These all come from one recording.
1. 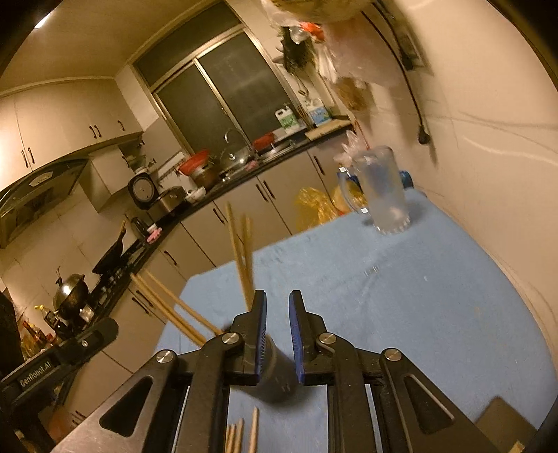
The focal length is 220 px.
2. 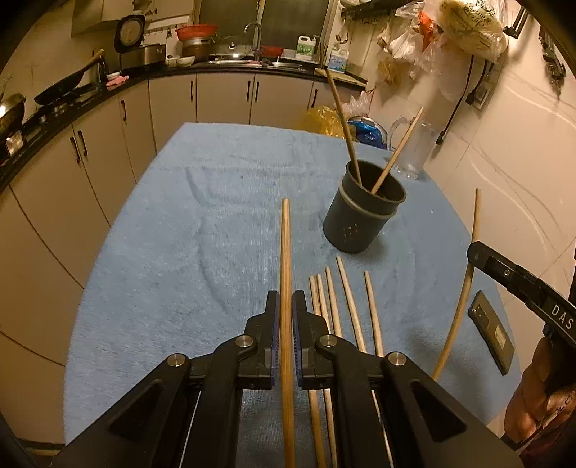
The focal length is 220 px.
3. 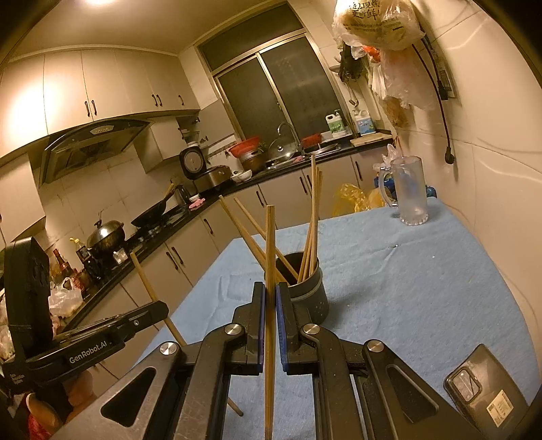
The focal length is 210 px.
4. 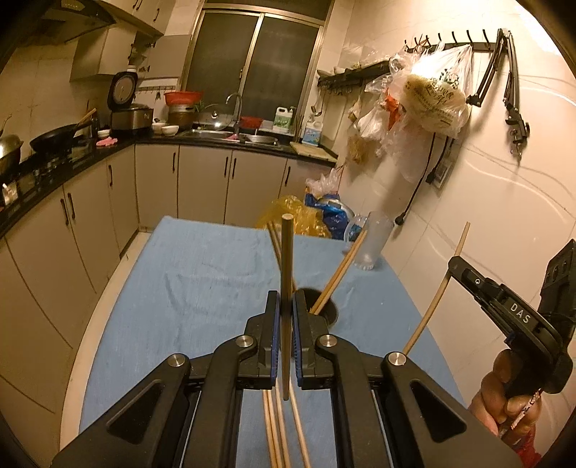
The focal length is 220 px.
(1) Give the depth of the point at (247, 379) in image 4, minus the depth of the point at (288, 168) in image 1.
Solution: -124.2cm
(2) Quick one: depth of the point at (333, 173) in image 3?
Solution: 137.1cm
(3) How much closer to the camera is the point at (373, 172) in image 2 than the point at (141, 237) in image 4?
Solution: 123.7cm
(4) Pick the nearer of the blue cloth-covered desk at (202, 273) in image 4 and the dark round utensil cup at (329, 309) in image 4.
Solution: the dark round utensil cup
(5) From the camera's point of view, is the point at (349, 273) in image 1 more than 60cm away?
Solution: nope
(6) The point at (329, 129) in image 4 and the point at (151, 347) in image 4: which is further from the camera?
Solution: the point at (329, 129) in image 4
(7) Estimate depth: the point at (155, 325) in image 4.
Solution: 31.4cm
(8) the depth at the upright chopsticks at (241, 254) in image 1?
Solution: 19.3cm
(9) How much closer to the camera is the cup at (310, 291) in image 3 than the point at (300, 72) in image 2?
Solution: 80.1cm
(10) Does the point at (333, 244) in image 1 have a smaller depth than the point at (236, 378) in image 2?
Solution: nope
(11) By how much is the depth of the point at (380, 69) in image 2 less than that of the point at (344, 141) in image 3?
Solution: 73.5cm
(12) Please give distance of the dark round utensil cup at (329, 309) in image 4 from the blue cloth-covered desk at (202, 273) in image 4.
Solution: 27.4cm
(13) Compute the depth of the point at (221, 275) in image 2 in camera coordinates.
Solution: 23.6cm
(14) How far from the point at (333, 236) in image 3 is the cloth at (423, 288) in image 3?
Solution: 28.2cm
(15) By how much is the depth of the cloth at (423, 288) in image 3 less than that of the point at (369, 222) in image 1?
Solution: 17.2cm
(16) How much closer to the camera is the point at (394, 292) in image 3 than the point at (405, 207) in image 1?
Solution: 6.4cm
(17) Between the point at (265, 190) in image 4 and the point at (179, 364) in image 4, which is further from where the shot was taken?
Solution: the point at (265, 190) in image 4
